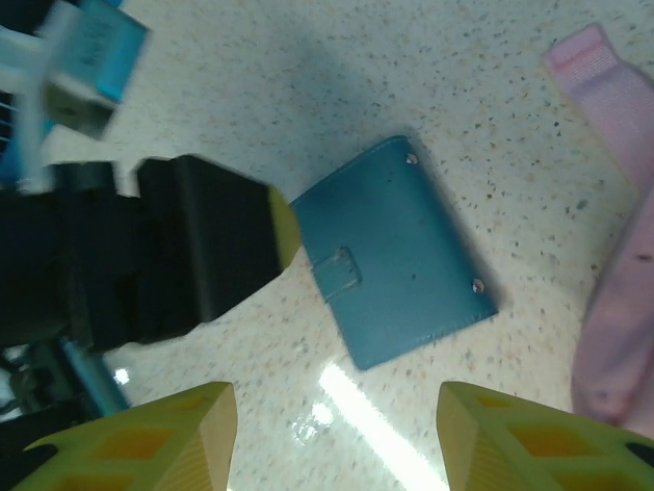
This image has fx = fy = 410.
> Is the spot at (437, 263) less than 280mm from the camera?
yes
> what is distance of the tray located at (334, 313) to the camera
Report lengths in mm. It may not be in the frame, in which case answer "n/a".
n/a
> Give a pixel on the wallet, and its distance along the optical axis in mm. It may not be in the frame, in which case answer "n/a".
(395, 262), 205mm
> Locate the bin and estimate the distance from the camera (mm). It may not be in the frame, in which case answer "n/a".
n/a
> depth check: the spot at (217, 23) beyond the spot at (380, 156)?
yes
